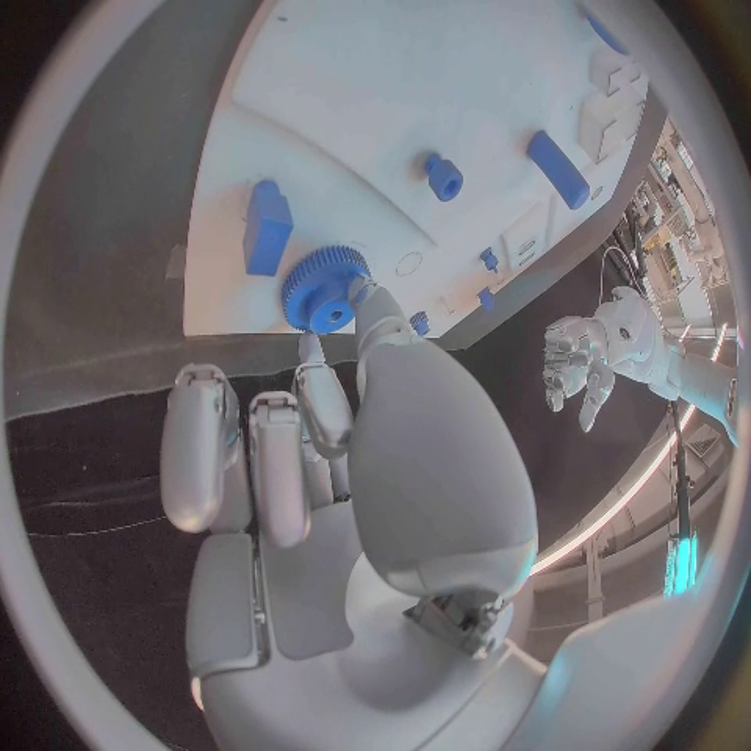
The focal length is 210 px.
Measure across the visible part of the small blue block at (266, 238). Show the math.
True span ≈ 3.2 cm
Edge pixels: (262, 276), (274, 181)
Span in pixels = sqrt((274 - 262)^2 + (276 - 181)^2) = 96 px
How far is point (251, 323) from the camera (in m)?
0.129
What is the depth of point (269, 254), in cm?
6.6
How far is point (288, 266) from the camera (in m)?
0.108
